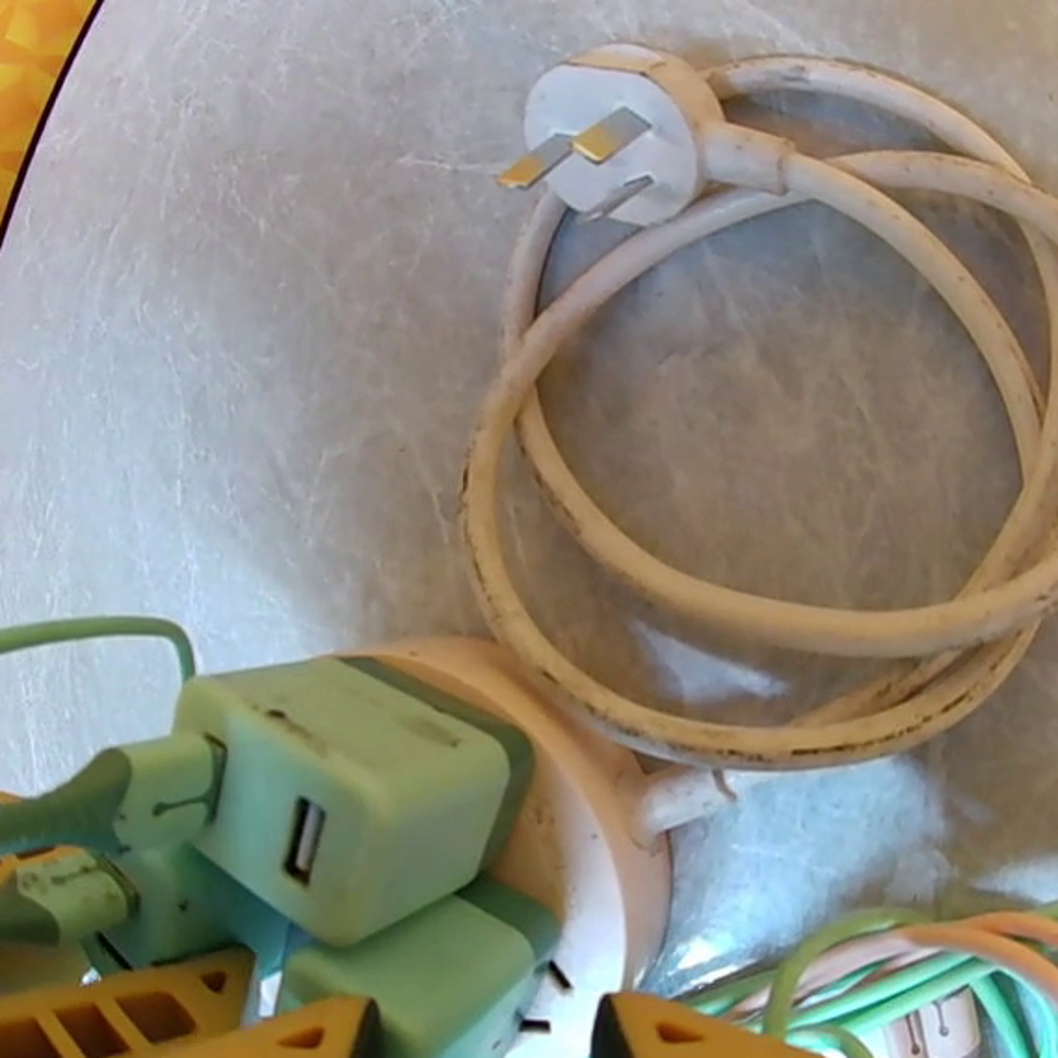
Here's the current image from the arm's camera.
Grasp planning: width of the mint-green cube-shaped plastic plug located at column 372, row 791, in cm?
about 5.3 cm
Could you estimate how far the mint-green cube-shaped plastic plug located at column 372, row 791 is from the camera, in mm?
about 96 mm
